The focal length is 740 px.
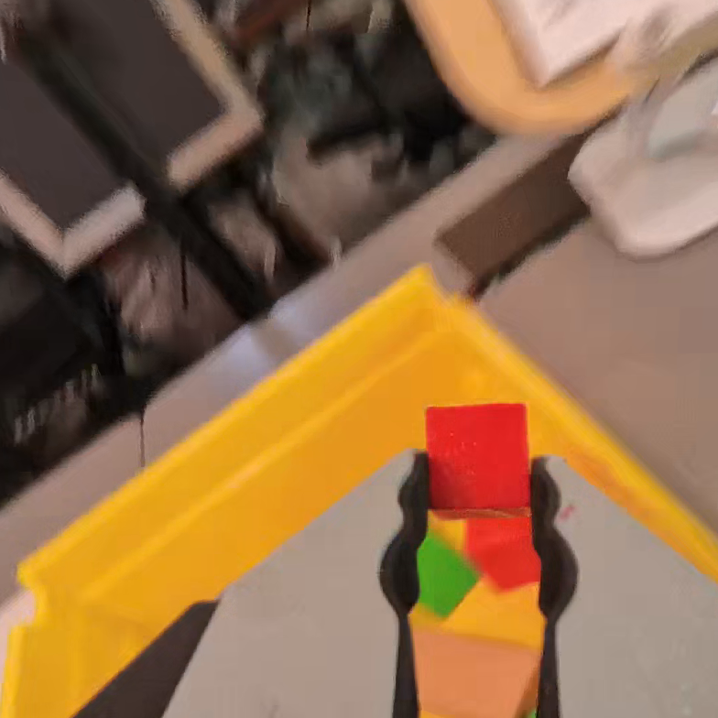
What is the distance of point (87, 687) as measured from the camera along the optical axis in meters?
0.29

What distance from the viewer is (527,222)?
520 millimetres

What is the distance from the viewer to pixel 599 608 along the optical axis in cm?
8.5

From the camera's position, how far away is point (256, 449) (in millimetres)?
330

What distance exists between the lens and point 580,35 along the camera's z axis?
33.2 cm

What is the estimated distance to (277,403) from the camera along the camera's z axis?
0.33 m

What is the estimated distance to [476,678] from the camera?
25.5 cm

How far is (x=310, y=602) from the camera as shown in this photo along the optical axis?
3.62 inches
